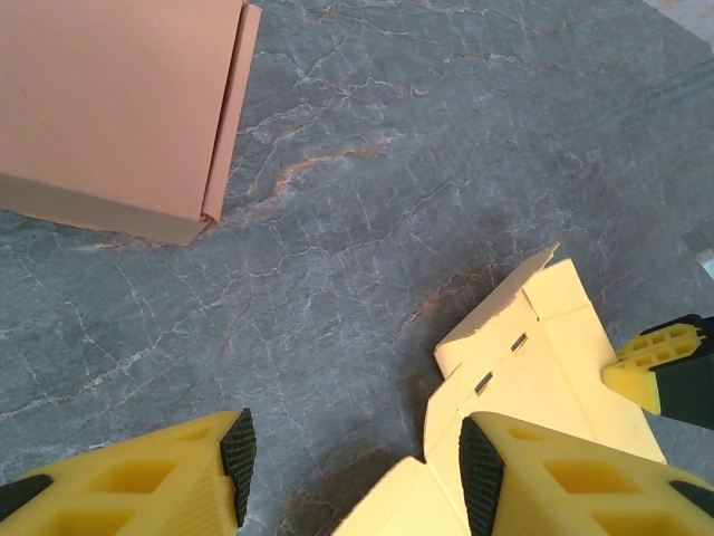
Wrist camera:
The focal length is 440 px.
Robot, how far are your fingertips from the paper box at pixel column 537, row 370?
[A] 25.7 cm [B] 16.0 cm
A
